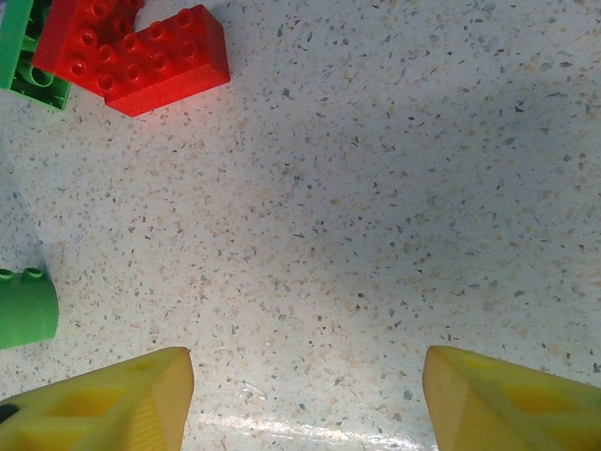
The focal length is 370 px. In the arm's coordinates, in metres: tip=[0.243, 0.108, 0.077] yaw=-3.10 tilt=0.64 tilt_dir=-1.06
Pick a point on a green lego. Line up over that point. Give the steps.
Green lego: pixel (28, 295)
Spot straight below the gripper: (357, 325)
Gap right in the image ~ -0.180 m
Gap up in the image ~ 0.011 m
Image right, in the arm's axes = (cos(yaw), sin(yaw)) = (cos(-3.10), sin(-3.10)) = (-0.999, -0.042)
Image up, in the arm's axes = (-sin(yaw), cos(yaw)) = (0.042, -0.999)
Move = gap right * image right + gap up * image up = -0.180 * (-0.999, -0.042) + 0.011 * (0.042, -0.999) = (0.180, -0.003) m
New position = tip + move = (0.243, 0.108) + (0.180, -0.003) = (0.423, 0.105) m
Distance to move = sqrt(0.180**2 + (-0.003)**2) = 0.180 m
Lined up to begin with (within 0.02 m)? 0.180 >= 0.02, so no
